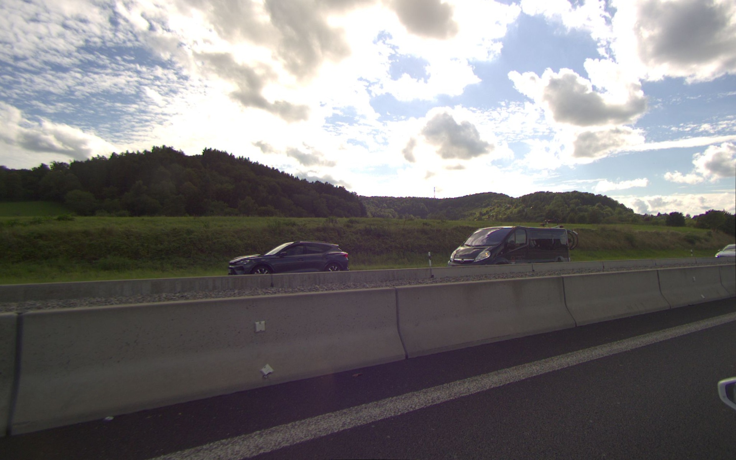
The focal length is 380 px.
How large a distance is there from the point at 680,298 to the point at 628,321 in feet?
11.2

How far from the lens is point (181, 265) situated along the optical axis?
2004cm

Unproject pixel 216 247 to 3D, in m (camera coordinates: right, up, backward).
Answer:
(-9.05, -0.84, -22.14)

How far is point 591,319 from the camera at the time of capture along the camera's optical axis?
6.57 metres

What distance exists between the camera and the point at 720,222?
7281cm

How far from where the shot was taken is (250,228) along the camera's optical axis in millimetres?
25200

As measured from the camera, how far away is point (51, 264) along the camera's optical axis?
692 inches

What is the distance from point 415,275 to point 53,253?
62.8ft

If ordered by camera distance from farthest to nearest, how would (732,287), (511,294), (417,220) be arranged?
(417,220) → (732,287) → (511,294)

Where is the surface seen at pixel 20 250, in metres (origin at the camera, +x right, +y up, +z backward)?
(-16.38, -0.80, -17.65)

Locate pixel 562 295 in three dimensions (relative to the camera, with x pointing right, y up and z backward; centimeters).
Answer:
(331, -103, -651)

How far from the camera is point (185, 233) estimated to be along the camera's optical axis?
22081 millimetres

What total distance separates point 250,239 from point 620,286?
67.1ft

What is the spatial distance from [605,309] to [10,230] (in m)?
24.4

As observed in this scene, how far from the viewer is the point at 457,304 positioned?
525 centimetres

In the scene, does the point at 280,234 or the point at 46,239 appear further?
the point at 280,234

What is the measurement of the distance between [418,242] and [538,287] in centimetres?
2372

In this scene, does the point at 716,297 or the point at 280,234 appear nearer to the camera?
the point at 716,297

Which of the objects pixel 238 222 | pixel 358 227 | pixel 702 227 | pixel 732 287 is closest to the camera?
pixel 732 287

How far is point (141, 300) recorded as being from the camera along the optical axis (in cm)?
461

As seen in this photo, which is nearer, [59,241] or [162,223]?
[59,241]

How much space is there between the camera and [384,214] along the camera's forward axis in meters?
38.5

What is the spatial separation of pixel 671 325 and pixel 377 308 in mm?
5344
